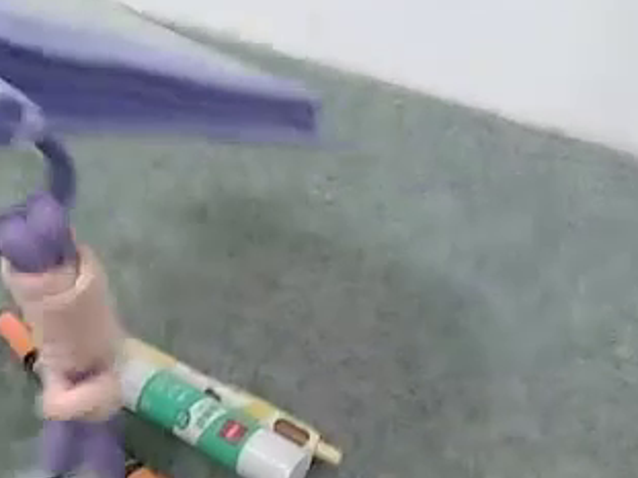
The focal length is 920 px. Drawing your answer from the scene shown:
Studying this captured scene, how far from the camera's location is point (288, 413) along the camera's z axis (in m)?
0.379

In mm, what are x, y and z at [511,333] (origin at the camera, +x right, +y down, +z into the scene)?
(90, 44, 426)

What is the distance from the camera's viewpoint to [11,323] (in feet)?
1.296

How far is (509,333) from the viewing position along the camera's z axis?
426 mm

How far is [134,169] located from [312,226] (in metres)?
0.097

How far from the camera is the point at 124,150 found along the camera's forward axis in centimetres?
51.0

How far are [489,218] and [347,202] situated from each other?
0.250 ft

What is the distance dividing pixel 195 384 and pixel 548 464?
14.7 centimetres

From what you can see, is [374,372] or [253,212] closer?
[374,372]

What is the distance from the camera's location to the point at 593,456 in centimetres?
37.2

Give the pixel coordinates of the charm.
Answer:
(68, 316)

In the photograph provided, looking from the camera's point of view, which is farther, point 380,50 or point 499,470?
point 380,50

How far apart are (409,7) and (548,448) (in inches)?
11.64

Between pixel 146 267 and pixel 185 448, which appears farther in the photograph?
pixel 146 267

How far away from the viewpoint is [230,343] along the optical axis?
0.407 meters

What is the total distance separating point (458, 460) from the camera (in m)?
0.365

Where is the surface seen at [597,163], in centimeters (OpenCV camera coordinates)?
(16.7, -4.7, 54.6)

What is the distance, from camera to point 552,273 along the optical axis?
1.520ft
